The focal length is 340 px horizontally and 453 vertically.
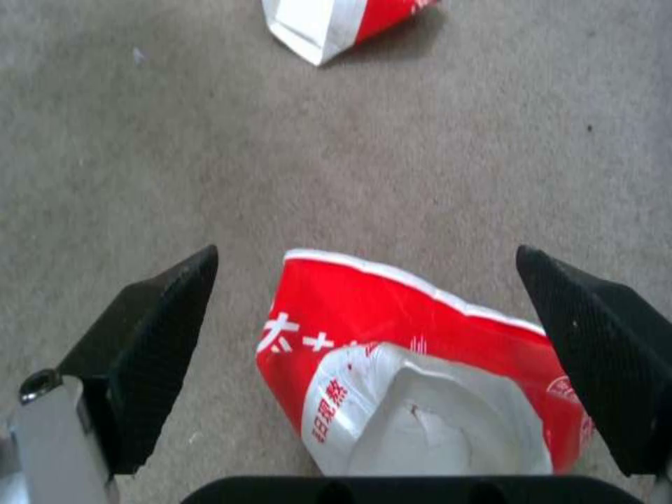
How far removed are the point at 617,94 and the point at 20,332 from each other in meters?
0.436

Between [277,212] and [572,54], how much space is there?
0.862 feet

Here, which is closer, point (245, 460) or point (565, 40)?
point (245, 460)

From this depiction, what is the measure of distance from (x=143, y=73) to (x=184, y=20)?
51mm

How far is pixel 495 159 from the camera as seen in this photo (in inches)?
9.79

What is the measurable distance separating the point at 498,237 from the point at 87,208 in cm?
27.3

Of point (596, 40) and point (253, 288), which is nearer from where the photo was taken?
point (253, 288)

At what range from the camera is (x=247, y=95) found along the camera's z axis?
259 mm

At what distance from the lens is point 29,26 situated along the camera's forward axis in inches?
10.45

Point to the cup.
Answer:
[420,365]

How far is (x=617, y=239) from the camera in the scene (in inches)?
9.16

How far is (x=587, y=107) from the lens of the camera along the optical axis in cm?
26.6

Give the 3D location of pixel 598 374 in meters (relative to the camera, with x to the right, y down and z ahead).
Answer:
(0.066, 0.023, 0.085)

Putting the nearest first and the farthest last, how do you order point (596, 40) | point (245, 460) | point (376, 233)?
point (245, 460) < point (376, 233) < point (596, 40)

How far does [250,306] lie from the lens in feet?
0.683

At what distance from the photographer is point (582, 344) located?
0.296ft

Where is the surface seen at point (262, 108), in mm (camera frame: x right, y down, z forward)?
(-56, -80, 255)

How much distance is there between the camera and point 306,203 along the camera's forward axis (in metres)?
0.232
